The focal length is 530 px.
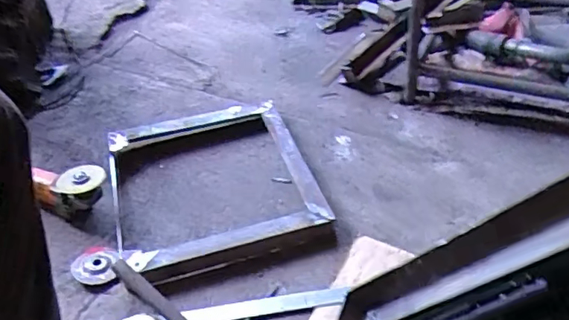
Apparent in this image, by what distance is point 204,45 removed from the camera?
1.602 m

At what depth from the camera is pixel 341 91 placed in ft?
4.397

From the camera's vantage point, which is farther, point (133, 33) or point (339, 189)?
point (133, 33)

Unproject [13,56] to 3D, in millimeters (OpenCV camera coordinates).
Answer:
(-737, -283, 1441)

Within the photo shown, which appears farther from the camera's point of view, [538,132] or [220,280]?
[538,132]

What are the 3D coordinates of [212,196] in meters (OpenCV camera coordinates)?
(-0.142, 0.071, 1.047)

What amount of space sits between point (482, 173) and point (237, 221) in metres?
0.485

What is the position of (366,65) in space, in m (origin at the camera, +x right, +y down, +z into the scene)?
(0.195, -0.225, 1.264)

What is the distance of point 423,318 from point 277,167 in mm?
591

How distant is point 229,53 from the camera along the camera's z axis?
151.8 cm

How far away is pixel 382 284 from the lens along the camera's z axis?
593 millimetres

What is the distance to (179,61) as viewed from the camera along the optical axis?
1563 mm

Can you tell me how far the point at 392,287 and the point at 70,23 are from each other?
1627 millimetres

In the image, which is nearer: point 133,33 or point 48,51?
point 48,51

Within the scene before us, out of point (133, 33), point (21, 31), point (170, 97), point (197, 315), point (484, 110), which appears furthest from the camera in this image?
point (133, 33)

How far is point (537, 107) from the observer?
3.727ft

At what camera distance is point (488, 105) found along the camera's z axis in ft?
3.877

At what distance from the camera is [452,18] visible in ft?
4.602

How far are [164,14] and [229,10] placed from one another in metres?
0.290

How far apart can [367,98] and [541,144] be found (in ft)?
1.325

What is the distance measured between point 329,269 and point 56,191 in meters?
0.521

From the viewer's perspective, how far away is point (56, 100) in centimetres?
139.6

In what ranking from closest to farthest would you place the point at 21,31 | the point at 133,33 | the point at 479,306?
the point at 479,306, the point at 21,31, the point at 133,33
